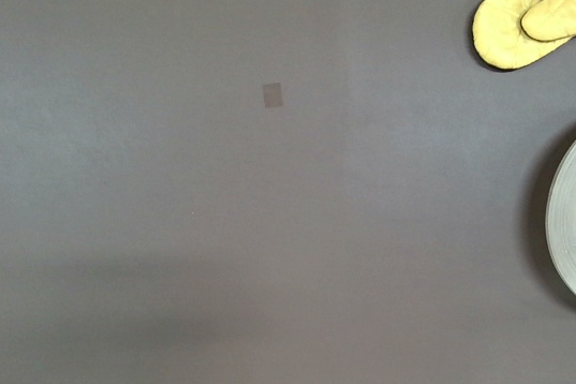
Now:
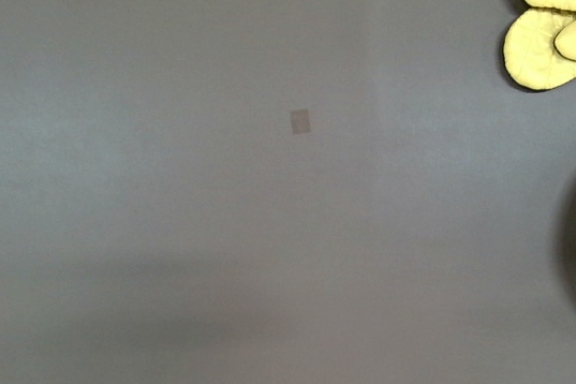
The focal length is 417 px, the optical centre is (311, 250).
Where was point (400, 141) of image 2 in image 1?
[371, 116]
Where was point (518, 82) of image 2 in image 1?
[486, 60]
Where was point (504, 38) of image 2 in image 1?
[473, 16]
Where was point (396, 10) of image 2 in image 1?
out of view
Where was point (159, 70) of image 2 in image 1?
[129, 39]
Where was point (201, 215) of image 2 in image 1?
[172, 188]
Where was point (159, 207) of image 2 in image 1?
[129, 179]
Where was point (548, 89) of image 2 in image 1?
[515, 69]
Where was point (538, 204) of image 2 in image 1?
[505, 182]
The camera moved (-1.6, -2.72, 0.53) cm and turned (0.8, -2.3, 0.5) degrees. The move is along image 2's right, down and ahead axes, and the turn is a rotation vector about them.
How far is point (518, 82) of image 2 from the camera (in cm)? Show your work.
In image 1: (486, 60)
Lens distortion: small
Without the rotation = (486, 60) rotated by (-0.8, 2.3, -0.5) degrees = (503, 62)
Parallax in y = 62 - 82 = -20 px
Pixels from centre = 62 - 250 = -188 px
Depth = (focal length * move down - pixels from centre * move ahead) / parallax = (417 * (-2.72) - (-188) * 0.53) / (-20) = (-1134.24 - (-99.64)) / (-20) = -1034.6 / (-20) = 51.7 cm
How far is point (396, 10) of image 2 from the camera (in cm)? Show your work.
In image 1: out of view, so can't triangulate
Depth ≈ 52.1 cm
